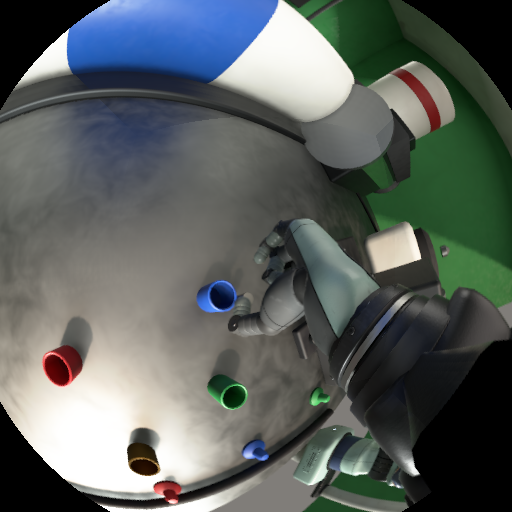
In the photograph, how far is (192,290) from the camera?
0.235 meters

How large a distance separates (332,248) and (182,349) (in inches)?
8.54

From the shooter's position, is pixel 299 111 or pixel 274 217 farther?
pixel 299 111

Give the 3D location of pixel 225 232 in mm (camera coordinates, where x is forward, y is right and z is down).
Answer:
(297, -52, -40)

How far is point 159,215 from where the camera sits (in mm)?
233

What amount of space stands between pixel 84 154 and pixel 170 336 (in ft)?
1.084

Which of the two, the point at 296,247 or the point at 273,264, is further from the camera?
the point at 273,264

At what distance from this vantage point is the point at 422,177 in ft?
4.149

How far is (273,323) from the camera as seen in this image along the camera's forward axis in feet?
0.368

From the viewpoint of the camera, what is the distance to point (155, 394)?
153 millimetres

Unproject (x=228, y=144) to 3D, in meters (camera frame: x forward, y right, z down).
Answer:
(0.374, -0.068, -0.274)

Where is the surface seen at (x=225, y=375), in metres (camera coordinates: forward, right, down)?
(0.217, -0.045, 0.175)

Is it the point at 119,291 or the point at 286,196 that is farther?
the point at 286,196

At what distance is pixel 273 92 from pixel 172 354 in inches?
28.94

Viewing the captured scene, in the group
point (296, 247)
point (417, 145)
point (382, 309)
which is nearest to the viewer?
point (382, 309)

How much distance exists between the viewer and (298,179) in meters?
0.521

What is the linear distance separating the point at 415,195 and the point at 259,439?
2449 millimetres

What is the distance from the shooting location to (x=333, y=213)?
0.609 m

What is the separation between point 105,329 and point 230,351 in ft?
0.586

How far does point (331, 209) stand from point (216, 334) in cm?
58.2

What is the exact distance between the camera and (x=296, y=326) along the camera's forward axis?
33.2cm

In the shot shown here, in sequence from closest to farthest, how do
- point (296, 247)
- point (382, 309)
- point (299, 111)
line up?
1. point (382, 309)
2. point (296, 247)
3. point (299, 111)

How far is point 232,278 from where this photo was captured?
27.9 centimetres
